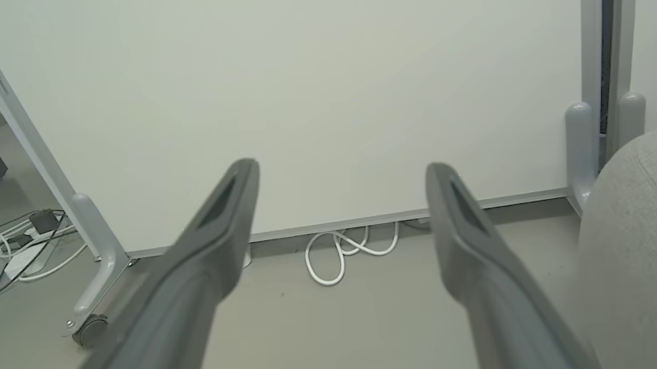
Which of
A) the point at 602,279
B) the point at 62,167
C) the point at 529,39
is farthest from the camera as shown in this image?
the point at 62,167

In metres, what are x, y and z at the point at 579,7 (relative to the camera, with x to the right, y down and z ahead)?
(0.358, -0.253, 0.563)

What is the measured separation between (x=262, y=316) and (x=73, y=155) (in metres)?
0.481

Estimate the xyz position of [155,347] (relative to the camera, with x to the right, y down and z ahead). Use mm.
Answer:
(-26, 24, 65)

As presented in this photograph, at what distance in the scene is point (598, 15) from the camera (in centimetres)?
56.6

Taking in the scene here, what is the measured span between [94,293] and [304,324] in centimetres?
44.7

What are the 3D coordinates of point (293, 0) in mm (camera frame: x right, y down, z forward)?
(-54, -275, 610)

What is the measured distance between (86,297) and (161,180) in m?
0.282

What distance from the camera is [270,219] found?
85.4 centimetres

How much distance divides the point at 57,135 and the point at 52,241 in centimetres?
60.3

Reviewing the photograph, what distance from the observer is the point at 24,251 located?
4.006ft

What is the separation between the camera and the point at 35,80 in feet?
2.437

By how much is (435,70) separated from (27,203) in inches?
64.82

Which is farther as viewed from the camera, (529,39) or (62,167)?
(62,167)

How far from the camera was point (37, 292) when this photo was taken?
1082 millimetres

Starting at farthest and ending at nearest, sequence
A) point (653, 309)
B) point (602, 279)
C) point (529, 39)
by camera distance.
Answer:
1. point (529, 39)
2. point (602, 279)
3. point (653, 309)

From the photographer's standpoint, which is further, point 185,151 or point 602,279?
point 185,151

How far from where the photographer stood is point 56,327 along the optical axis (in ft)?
3.098

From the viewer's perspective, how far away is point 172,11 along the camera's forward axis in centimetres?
64.3

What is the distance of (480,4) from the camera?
1.899 ft

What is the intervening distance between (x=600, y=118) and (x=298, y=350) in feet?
2.066

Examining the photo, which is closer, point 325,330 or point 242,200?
point 242,200

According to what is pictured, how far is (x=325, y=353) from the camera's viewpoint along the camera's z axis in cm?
69.6
